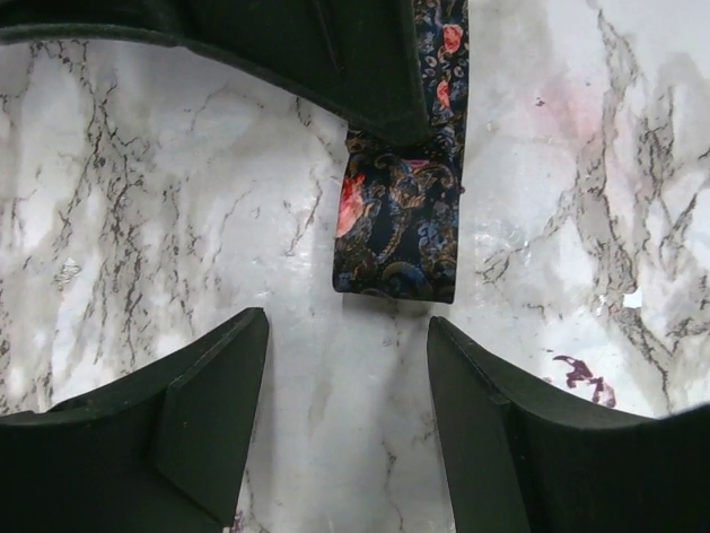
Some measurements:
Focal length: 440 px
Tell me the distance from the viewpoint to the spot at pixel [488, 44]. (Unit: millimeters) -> Its depth is about 174 millimeters.
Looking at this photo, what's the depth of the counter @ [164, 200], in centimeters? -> The counter @ [164, 200] sits about 16.2 centimeters away.
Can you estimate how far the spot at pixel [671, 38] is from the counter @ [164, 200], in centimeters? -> 20.7 centimeters
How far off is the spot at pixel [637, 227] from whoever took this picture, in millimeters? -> It's 161 millimeters away.
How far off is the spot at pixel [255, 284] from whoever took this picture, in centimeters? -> 15.7 centimeters.
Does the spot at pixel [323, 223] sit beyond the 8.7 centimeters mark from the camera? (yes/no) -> yes
